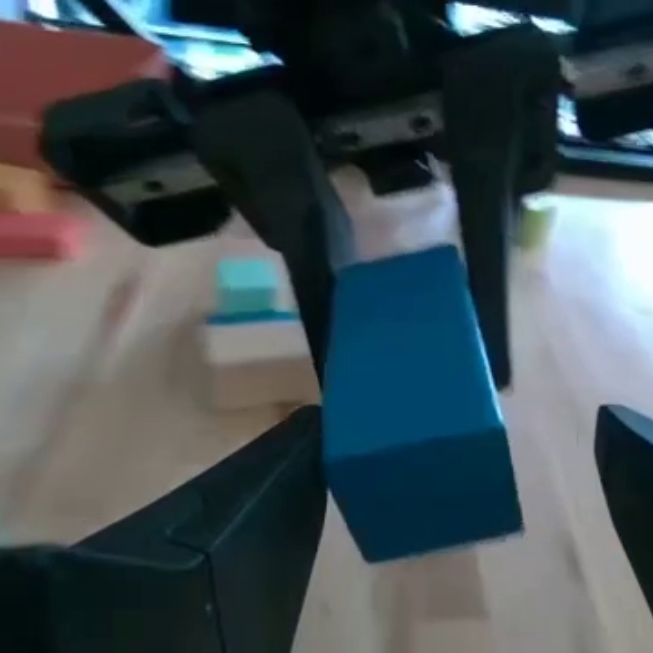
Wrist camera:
The blue block at (418, 465) measures 3 centimeters across.
Checking the orange block at (8, 189) against the blue block at (418, 465), the one with less depth is the blue block.
